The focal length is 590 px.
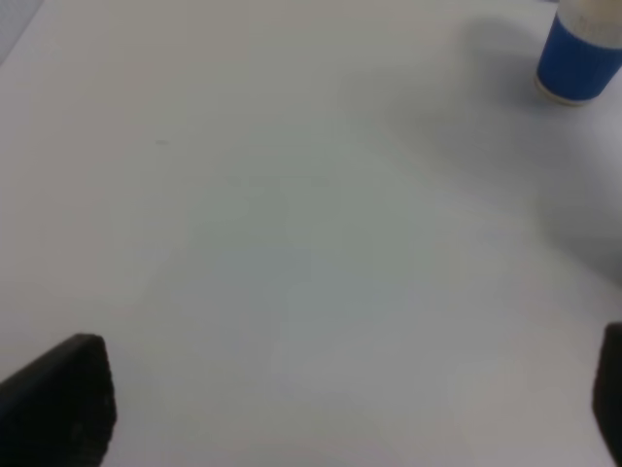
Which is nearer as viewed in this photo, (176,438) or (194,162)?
(176,438)

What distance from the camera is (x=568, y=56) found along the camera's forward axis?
0.521 metres

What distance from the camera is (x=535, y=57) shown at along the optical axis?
2.016 feet

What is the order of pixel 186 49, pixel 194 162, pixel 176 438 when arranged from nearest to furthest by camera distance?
pixel 176 438
pixel 194 162
pixel 186 49

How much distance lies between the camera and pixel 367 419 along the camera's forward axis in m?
0.363

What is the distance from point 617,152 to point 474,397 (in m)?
0.291

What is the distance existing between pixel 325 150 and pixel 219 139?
0.093 m

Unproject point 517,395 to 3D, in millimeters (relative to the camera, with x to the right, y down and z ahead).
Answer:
(132, 105, 379)

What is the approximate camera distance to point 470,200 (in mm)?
486

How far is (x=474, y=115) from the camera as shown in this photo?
0.556 metres

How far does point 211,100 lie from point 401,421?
0.335 m

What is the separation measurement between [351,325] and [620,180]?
281mm

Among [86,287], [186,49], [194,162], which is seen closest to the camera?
[86,287]

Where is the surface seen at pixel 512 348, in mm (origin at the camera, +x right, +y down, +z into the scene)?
(136, 80, 400)

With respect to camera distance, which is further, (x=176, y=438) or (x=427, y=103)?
(x=427, y=103)

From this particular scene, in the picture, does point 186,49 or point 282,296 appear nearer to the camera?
point 282,296

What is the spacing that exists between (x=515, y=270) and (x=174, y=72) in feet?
1.187

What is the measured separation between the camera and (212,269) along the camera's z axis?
1.404 feet

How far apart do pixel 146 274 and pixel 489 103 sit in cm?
35.6

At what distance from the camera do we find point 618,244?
0.464m

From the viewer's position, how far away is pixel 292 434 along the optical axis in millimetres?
354

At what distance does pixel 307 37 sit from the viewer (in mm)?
621

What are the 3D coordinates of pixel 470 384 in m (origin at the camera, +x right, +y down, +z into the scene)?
(0.103, 0.099, 0.382)
